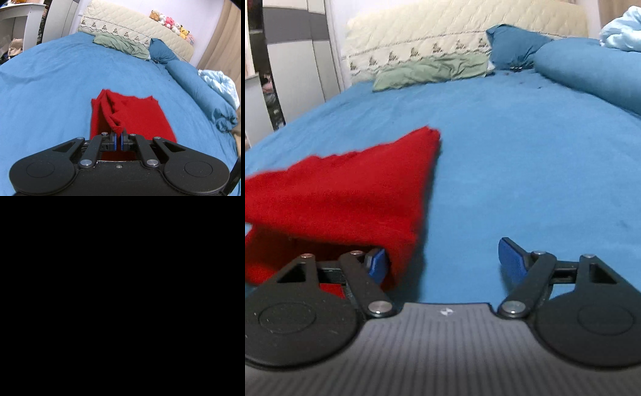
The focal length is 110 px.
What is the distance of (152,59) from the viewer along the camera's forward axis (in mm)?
1344

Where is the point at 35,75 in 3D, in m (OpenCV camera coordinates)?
(-0.281, -0.096, 0.293)

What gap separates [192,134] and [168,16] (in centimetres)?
173.2

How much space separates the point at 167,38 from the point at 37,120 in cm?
177.3

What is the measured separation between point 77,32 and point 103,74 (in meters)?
1.08

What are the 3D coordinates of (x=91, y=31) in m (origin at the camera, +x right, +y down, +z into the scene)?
(-0.361, -0.957, 1.230)

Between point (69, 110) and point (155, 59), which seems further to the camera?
point (155, 59)

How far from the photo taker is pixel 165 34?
130.0cm

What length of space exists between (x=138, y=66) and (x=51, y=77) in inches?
25.85

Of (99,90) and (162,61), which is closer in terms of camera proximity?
(99,90)

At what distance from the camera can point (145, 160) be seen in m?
0.06

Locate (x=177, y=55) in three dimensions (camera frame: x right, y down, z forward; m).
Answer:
(0.922, -0.761, 1.474)

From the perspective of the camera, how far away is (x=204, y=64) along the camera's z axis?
1103 millimetres

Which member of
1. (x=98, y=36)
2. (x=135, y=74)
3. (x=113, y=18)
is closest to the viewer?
(x=135, y=74)

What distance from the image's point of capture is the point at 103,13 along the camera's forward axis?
1.11 m

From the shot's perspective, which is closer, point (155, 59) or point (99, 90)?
point (99, 90)

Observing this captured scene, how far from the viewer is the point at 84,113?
0.27 m

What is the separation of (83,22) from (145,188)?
5.423ft

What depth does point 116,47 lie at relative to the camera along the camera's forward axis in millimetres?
1042

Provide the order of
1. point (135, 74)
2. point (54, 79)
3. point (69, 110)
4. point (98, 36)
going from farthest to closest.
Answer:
point (98, 36) → point (135, 74) → point (54, 79) → point (69, 110)

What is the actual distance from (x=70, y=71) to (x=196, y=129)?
0.62 m

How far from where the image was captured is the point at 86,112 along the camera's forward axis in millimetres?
281

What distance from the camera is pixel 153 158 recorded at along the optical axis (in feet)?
0.21
